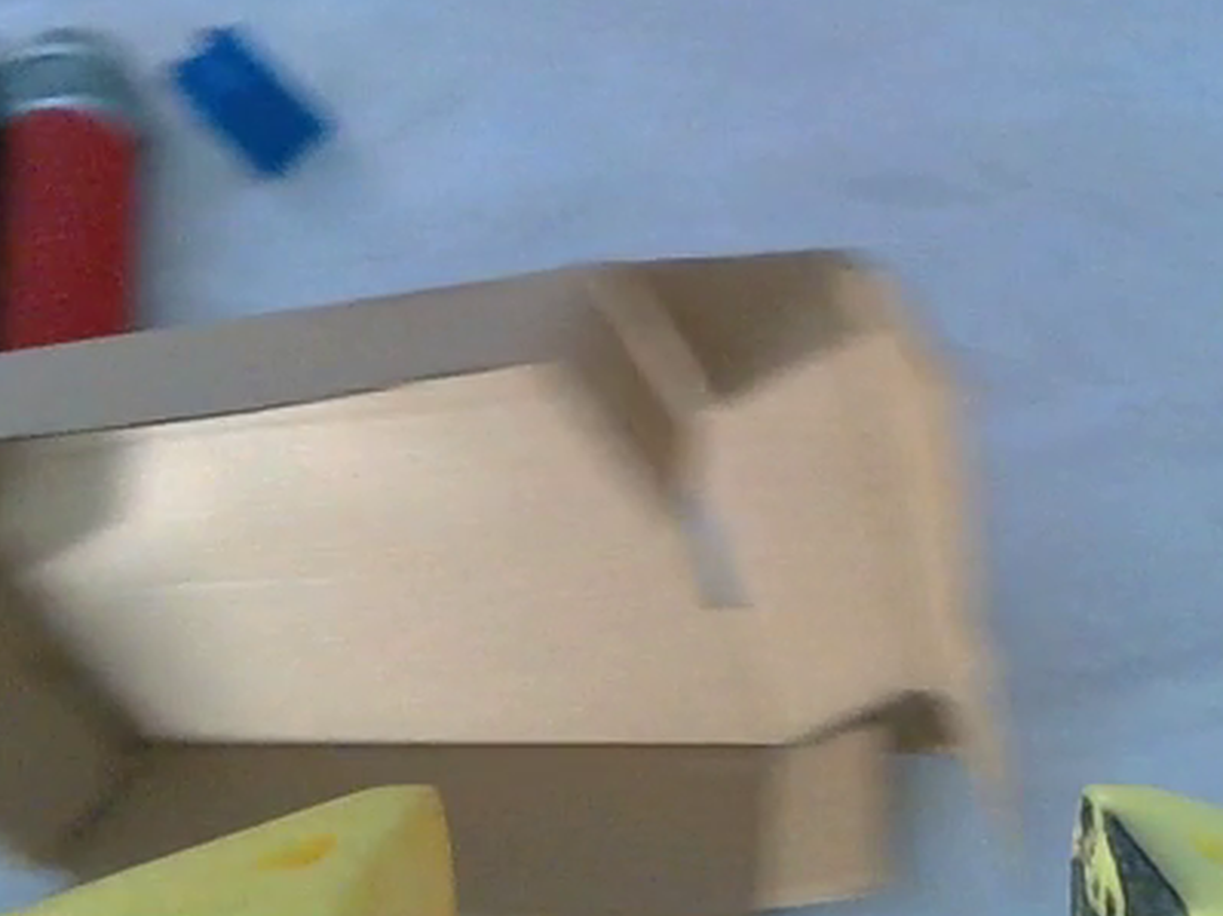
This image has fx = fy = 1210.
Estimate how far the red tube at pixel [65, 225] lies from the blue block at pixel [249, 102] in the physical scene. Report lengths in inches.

2.9 inches

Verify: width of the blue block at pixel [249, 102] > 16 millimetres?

yes

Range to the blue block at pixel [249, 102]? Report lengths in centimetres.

41.5 centimetres

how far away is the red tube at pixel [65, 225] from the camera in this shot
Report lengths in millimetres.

408 millimetres

